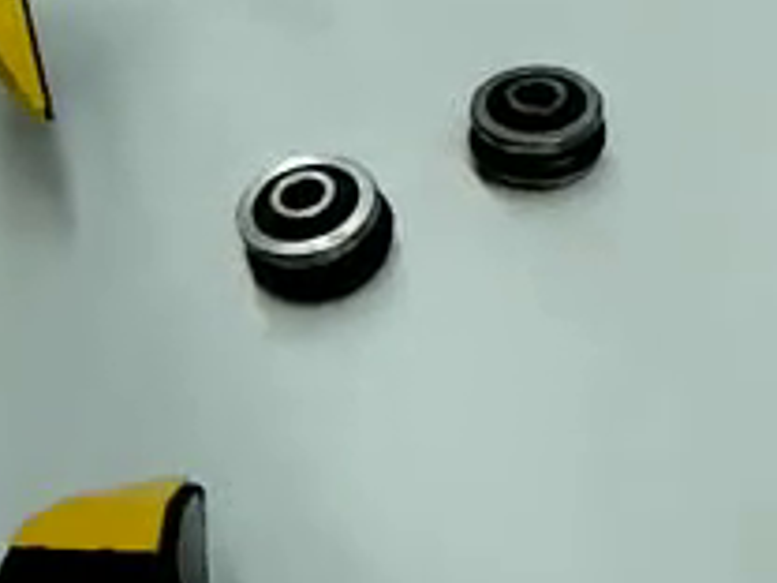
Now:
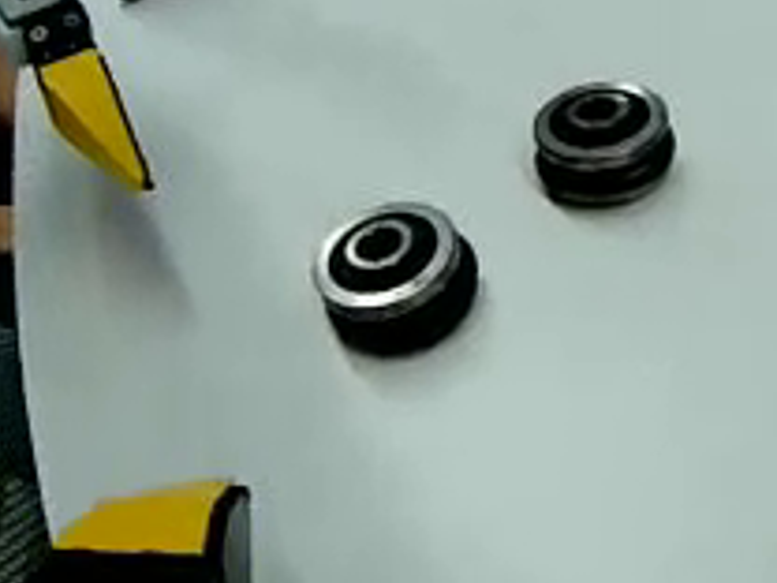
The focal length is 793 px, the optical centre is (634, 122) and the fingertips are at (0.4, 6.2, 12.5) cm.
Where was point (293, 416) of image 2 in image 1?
[203, 359]
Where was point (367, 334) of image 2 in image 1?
[282, 280]
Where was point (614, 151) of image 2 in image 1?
[547, 138]
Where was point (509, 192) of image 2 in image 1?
[438, 163]
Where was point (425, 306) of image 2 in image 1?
[340, 259]
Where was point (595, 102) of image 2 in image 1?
[534, 87]
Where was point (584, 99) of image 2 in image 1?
[524, 82]
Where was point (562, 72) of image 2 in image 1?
[508, 50]
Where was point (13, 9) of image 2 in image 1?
out of view
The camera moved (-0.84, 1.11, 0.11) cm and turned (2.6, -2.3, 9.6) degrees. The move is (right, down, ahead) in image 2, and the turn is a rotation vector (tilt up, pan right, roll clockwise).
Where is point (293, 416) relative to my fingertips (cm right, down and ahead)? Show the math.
In image 1: (203, 359)
Lens distortion: too large to triangulate
Depth ≈ 17.8 cm
Right of the camera ≈ -8.7 cm
Down from the camera ≈ 7.5 cm
From the fingertips = (right, down, depth) - fingertips = (-8.7, 7.5, 17.8) - (0.4, 6.2, 12.5) = (-9.1, 1.3, 5.3) cm
Would closing now pinch that exact spot? no
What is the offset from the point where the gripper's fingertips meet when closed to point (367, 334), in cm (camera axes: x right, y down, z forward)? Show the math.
In image 1: (282, 280)
Lens distortion: too large to triangulate
Depth ≈ 19.0 cm
Right of the camera ≈ -6.8 cm
Down from the camera ≈ 5.4 cm
From the fingertips = (right, down, depth) - fingertips = (-6.8, 5.4, 19.0) - (0.4, 6.2, 12.5) = (-7.2, -0.8, 6.5) cm
Would closing now pinch that exact spot? no
